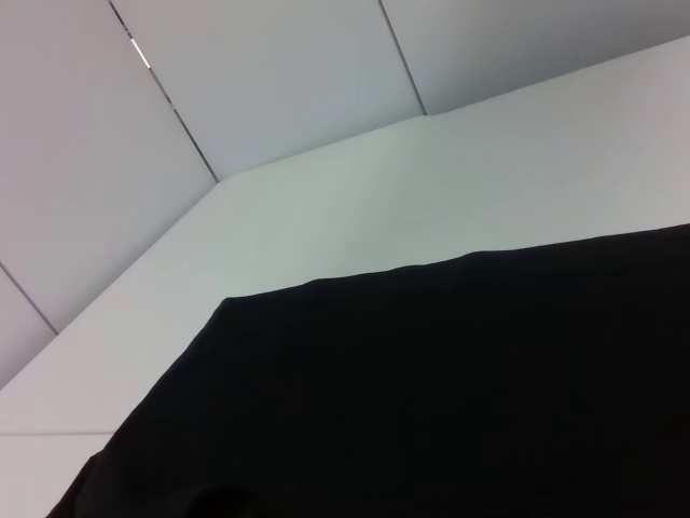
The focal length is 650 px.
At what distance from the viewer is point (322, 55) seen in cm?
94.1

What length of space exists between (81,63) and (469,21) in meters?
0.552

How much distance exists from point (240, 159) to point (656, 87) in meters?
0.660

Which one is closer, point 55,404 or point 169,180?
point 55,404

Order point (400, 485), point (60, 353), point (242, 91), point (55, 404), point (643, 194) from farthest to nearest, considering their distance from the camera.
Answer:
point (242, 91)
point (60, 353)
point (55, 404)
point (643, 194)
point (400, 485)

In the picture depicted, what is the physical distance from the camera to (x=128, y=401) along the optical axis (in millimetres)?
614

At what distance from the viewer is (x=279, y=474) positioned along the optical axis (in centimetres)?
42.4

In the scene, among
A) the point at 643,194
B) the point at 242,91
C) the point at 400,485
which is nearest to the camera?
the point at 400,485

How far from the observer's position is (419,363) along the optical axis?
17.96 inches

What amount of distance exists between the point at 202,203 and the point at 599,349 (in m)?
0.815

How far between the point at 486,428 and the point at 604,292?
0.129m

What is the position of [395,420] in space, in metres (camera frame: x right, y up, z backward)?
(0.028, -0.102, -0.418)

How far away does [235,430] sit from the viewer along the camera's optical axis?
0.485 metres

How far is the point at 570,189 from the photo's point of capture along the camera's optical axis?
1.879 ft

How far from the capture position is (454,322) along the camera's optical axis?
18.87 inches

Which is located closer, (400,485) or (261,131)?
(400,485)

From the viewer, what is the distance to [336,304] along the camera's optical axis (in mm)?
582

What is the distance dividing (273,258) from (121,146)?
39.6 centimetres

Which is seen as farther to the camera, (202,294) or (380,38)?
(380,38)

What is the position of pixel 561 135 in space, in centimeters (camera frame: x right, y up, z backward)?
(21.7, 13.0, -68.0)

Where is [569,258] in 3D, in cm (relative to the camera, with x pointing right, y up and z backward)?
(16.1, 0.2, -48.3)

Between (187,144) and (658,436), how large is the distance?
0.929m

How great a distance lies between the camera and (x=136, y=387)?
631 mm
